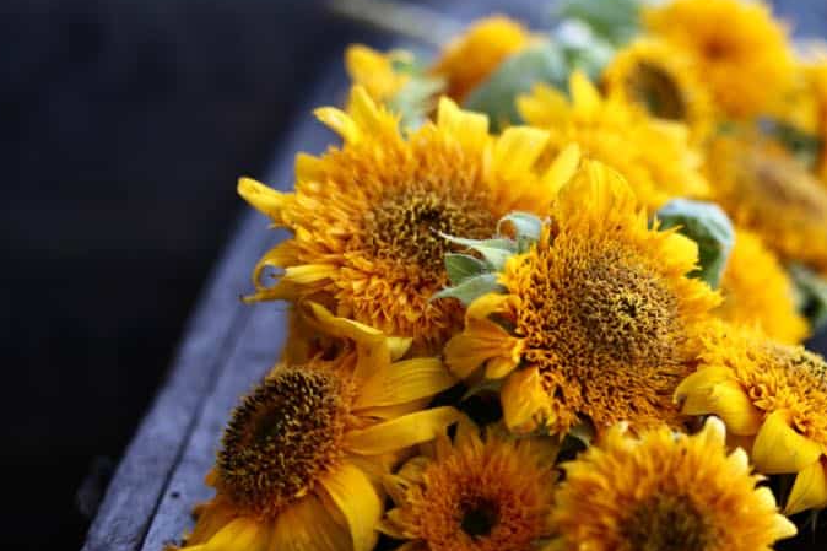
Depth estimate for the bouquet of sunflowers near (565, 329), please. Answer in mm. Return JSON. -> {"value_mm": 938}
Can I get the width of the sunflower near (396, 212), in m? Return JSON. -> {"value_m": 0.146}
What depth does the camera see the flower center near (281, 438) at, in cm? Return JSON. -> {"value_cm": 93.3}
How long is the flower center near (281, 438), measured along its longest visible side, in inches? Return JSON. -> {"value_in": 2.6}
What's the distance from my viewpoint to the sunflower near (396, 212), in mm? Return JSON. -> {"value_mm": 980}
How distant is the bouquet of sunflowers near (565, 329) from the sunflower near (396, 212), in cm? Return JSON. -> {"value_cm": 9.7}
